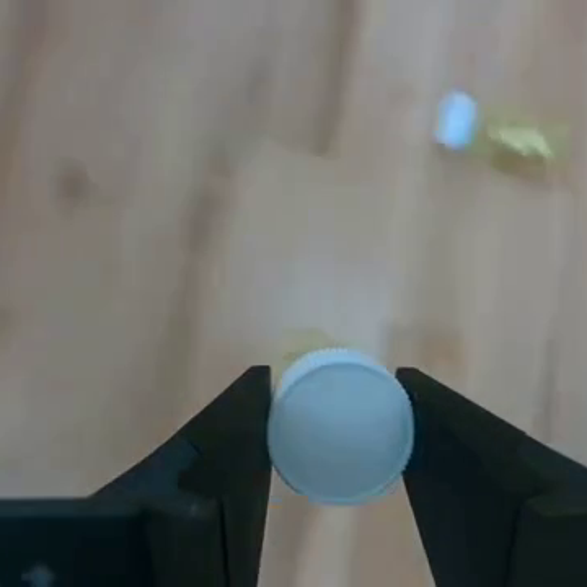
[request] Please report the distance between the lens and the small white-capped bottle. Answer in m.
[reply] 0.089m
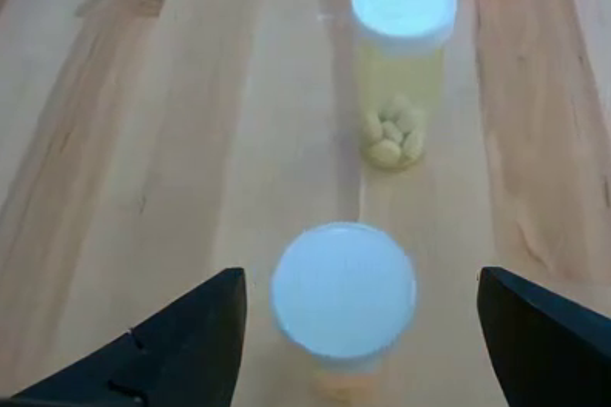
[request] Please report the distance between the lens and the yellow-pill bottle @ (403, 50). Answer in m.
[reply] 0.129m
